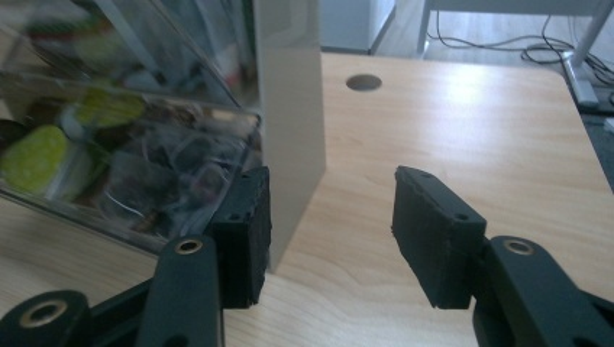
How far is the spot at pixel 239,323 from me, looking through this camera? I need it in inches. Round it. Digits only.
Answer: 9
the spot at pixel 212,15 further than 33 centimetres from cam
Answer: Nope.
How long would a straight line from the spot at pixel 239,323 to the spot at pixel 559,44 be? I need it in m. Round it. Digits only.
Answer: 2.35
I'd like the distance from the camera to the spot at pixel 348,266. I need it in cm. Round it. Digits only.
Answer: 24
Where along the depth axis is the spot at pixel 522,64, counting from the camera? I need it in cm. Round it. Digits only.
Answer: 169
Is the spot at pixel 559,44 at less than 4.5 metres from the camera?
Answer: Yep.
